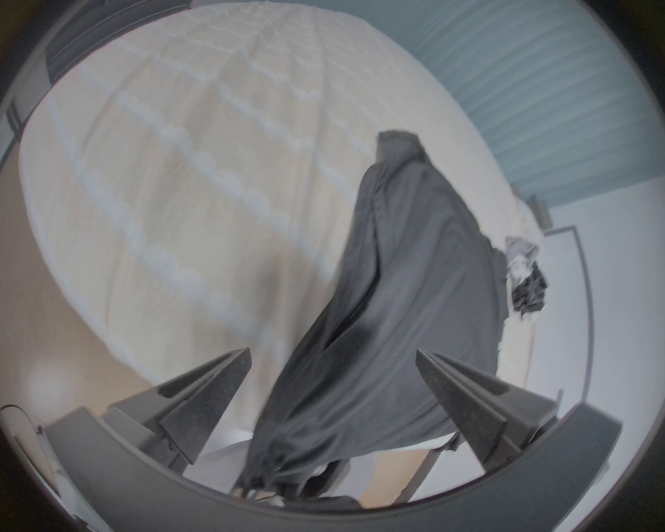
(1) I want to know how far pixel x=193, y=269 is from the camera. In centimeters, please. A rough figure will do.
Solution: Around 10 centimeters.
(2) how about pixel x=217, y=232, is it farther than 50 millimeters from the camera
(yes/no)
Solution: yes
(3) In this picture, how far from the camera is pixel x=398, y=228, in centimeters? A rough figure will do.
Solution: Looks like 19 centimeters.
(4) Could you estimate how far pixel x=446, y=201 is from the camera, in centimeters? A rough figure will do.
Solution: I'd estimate 26 centimeters.
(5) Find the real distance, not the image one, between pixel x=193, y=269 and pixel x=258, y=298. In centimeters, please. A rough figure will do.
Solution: About 5 centimeters apart.
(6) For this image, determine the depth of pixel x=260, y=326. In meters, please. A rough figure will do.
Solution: Depth: 0.12 meters.
